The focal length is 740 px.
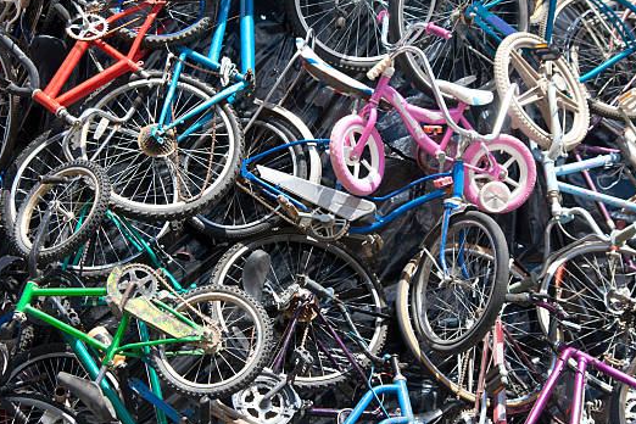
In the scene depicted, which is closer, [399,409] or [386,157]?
[399,409]

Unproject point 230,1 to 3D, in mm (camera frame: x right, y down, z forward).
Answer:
(-724, -1746, 6156)

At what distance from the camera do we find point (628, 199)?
6.20 m

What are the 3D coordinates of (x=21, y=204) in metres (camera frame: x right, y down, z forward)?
(-2.08, -0.06, 5.20)

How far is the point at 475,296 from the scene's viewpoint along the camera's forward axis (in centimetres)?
505

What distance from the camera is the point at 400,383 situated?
496cm

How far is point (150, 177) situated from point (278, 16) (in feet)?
5.87

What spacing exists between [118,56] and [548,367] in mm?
3920

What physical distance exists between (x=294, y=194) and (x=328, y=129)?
837 millimetres

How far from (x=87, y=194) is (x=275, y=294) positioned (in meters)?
1.67

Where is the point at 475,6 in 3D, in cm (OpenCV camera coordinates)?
(125, -163, 590)

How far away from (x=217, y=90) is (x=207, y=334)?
2.02 m

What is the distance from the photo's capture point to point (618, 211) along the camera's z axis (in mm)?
6129

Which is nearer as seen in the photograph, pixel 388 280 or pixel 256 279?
pixel 256 279

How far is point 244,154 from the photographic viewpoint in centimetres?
533

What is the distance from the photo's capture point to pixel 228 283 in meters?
5.41

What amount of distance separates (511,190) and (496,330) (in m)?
1.09

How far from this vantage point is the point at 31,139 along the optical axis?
6380mm

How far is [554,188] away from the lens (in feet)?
17.7

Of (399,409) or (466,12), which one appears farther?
(466,12)

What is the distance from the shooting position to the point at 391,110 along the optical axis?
18.1ft
